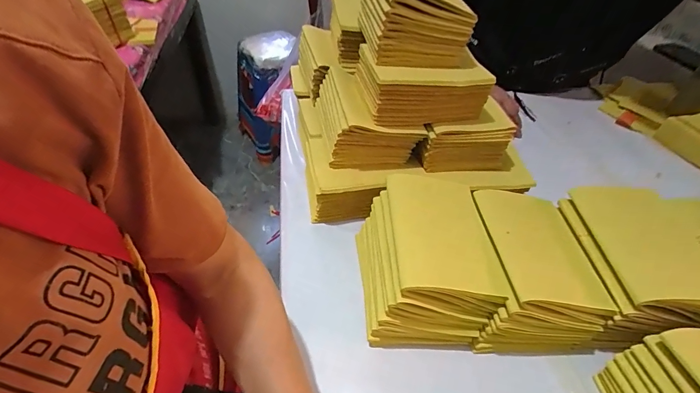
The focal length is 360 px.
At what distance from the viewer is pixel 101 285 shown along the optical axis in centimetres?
18.1

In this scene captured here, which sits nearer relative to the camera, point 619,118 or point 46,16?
point 46,16

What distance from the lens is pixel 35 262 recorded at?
158 mm

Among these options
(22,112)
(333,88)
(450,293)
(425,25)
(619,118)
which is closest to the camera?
(22,112)

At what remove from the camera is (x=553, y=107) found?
0.845 meters

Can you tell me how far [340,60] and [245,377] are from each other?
1.614ft

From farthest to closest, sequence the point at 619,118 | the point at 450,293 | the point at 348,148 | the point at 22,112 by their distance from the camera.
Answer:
the point at 619,118 → the point at 348,148 → the point at 450,293 → the point at 22,112

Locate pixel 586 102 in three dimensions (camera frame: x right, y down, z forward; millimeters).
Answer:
(575, -228, 881)

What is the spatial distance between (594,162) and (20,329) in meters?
0.873

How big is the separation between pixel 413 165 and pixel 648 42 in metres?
1.091

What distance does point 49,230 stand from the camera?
6.50 inches

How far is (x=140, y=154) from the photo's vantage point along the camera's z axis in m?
0.204

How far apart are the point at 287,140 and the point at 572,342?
53.0 centimetres

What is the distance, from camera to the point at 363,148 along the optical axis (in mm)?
510

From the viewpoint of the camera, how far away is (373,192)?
511 millimetres

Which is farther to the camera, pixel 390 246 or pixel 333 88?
pixel 333 88

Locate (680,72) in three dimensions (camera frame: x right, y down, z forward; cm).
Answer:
(95.9, -36.0, 105.3)

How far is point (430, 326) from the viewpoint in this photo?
39.1 centimetres

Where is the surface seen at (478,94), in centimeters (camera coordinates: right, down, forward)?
(17.2, -13.8, 48.8)

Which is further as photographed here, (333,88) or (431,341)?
(333,88)

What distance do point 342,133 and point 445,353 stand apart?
298 mm

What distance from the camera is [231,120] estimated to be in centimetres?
217.1

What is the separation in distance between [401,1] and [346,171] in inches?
8.97
